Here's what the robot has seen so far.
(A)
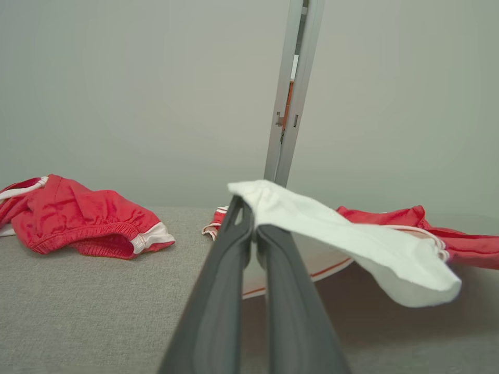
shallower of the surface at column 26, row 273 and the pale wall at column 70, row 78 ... The surface at column 26, row 273
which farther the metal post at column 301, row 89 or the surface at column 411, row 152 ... The surface at column 411, row 152
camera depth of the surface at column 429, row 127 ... 29.7 inches
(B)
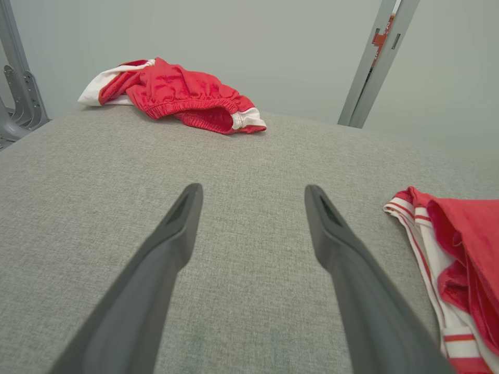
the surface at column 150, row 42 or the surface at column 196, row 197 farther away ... The surface at column 150, row 42
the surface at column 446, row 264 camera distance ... 7.8 inches
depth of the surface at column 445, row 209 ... 8.0 inches
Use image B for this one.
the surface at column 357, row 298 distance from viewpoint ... 2.5 inches
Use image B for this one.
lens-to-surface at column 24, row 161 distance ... 10.2 inches
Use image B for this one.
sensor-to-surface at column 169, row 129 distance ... 13.0 inches
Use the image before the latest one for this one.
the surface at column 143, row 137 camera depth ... 25.7 inches
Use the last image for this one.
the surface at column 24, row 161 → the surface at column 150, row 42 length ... 21.4 inches
